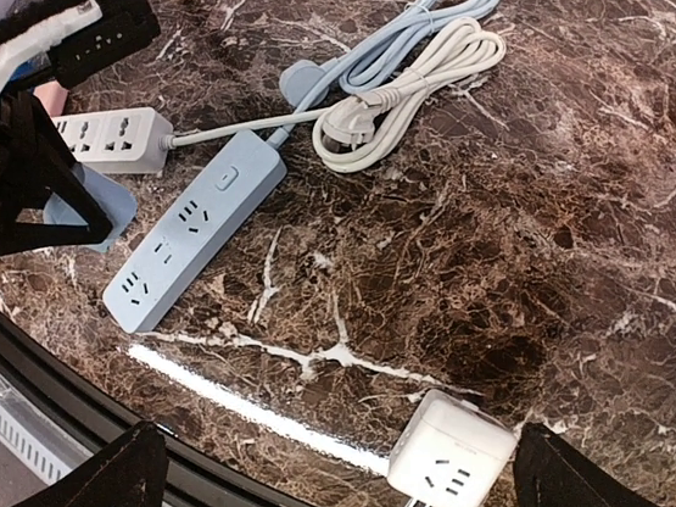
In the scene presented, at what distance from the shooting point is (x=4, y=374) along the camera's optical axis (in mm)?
321

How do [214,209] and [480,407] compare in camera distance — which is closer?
[480,407]

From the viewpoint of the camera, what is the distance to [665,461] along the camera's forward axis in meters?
0.224

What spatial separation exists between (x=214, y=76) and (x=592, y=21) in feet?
1.162

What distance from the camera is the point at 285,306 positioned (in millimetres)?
291

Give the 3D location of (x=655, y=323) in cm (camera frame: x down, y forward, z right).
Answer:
(5.4, 24.6, 23.6)

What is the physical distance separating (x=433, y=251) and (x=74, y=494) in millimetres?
257

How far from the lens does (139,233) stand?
0.321 m

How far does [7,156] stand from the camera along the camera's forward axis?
125mm

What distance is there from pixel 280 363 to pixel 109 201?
157mm

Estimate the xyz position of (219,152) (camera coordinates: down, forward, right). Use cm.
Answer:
(-7.3, 29.2, -8.7)

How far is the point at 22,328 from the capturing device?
0.326m

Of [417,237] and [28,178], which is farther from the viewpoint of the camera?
[417,237]

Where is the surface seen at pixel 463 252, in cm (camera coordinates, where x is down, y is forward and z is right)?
(0.0, 28.0, 8.6)

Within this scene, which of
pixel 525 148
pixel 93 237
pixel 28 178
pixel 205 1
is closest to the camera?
pixel 28 178

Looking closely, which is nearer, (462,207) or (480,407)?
(480,407)

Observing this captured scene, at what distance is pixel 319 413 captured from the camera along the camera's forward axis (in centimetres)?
27.4

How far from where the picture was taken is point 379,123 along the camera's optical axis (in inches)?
11.49

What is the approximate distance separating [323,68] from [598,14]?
272 millimetres

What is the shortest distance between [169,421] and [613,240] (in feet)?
1.185

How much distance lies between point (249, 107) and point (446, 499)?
316 millimetres

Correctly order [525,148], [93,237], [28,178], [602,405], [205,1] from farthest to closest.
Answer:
[205,1] → [525,148] → [602,405] → [93,237] → [28,178]

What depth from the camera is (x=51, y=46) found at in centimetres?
13.2
